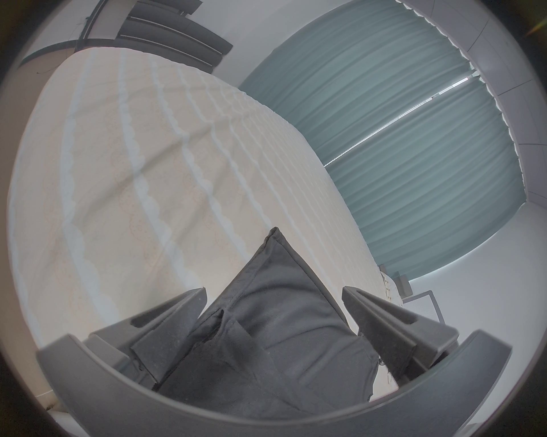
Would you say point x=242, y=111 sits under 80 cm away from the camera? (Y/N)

Y

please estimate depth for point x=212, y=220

0.171 m

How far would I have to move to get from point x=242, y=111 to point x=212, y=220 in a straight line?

0.410 m

